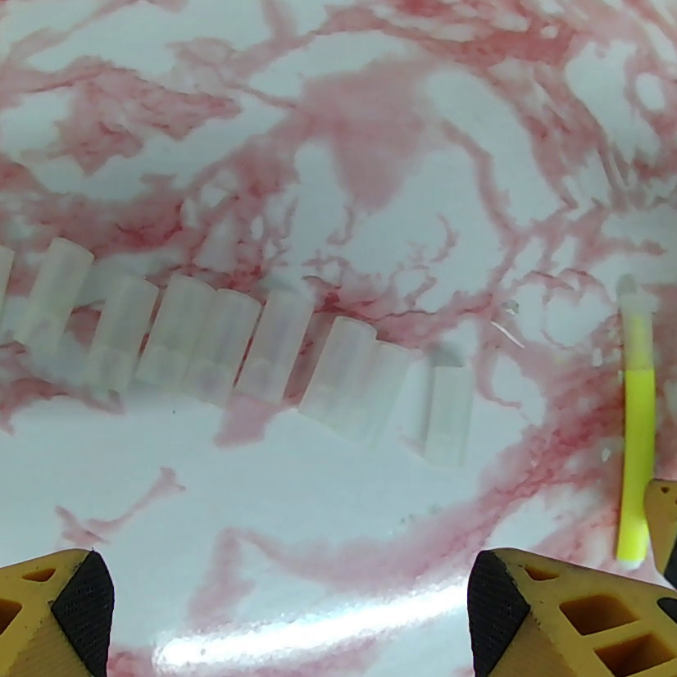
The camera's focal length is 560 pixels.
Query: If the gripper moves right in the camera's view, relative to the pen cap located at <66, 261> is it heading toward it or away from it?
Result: Away from it
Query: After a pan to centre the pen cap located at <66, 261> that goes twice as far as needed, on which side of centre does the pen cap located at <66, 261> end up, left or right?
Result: Right
